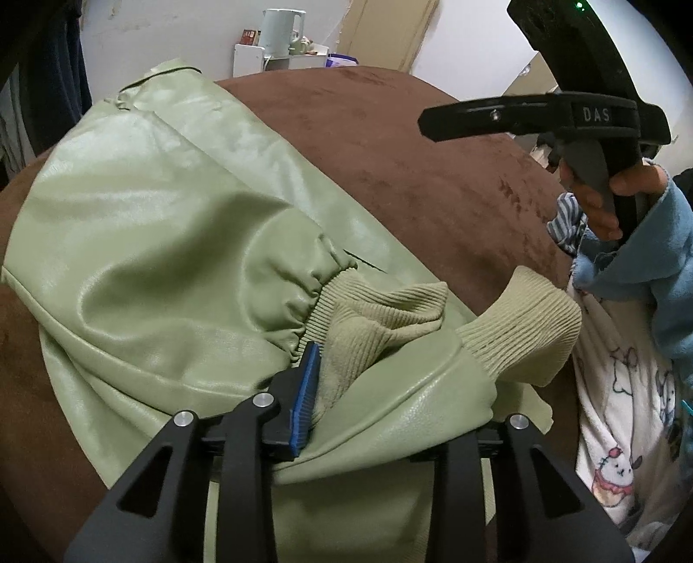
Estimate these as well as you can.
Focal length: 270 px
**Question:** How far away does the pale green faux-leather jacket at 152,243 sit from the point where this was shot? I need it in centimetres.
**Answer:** about 12.2 cm

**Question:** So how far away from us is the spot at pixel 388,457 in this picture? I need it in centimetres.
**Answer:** about 6.6 cm

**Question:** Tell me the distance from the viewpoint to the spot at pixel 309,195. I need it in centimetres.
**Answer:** about 19.3 cm

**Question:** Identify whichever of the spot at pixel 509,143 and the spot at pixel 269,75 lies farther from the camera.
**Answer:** the spot at pixel 509,143

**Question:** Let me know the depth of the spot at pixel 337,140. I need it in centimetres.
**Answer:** about 31.2 cm

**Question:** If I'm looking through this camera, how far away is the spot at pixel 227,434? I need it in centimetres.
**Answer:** about 6.3 cm

